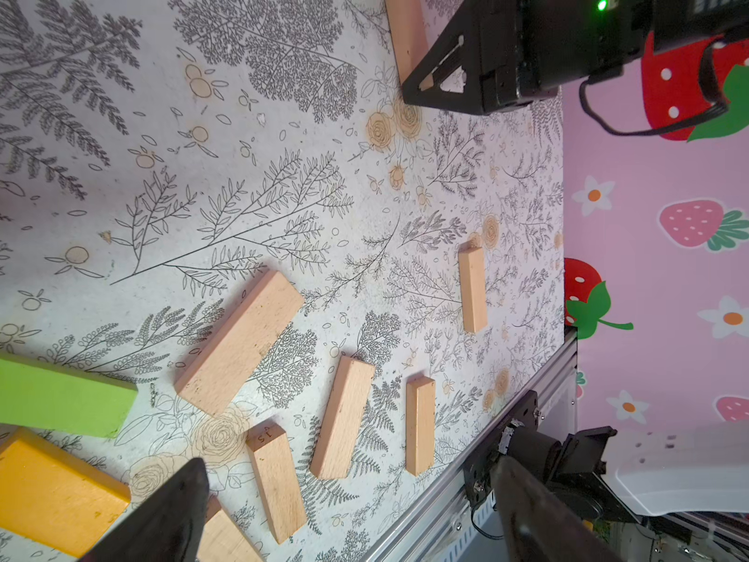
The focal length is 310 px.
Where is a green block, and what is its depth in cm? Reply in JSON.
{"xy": [81, 399], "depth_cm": 15.0}
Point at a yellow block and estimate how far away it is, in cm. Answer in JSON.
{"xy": [34, 490], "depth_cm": 14.1}
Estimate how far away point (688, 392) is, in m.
0.52
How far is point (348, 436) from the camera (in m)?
0.26
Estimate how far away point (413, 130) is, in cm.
28.7
